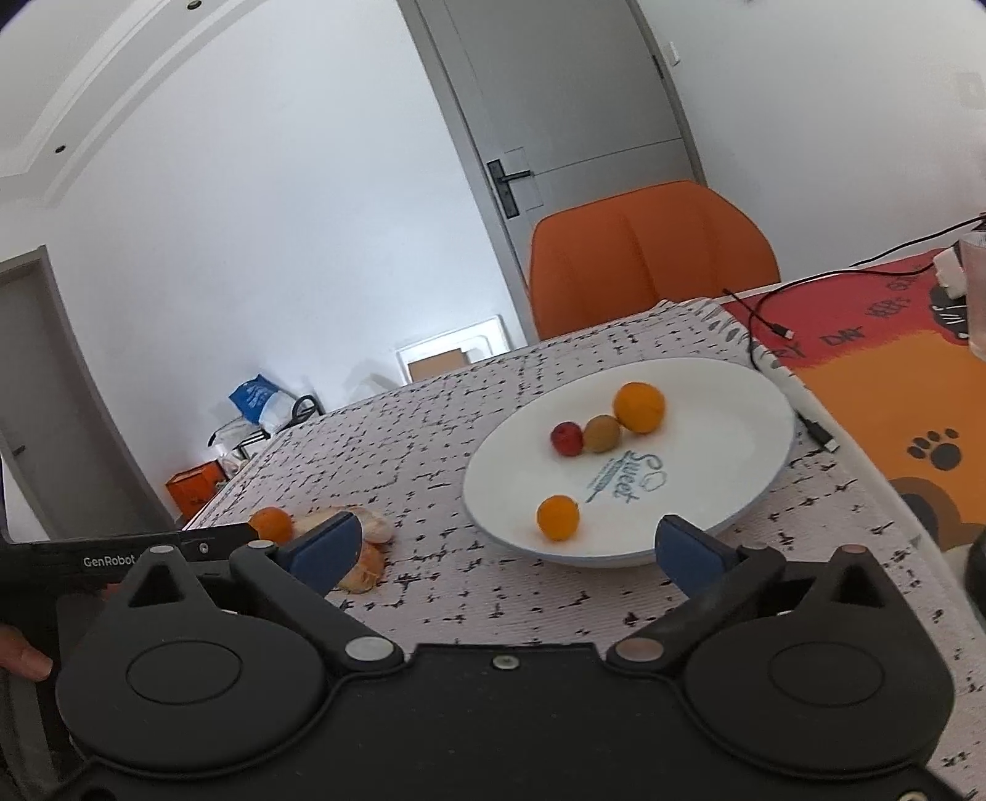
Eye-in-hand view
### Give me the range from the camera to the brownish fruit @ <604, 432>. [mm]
Roughly 311 millimeters.

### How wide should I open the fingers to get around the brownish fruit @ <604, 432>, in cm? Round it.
Roughly 3 centimeters.

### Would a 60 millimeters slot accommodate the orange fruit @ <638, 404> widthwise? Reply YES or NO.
YES.

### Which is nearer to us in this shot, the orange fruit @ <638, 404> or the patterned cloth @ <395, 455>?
The orange fruit.

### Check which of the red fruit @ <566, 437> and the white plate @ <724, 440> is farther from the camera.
The red fruit.

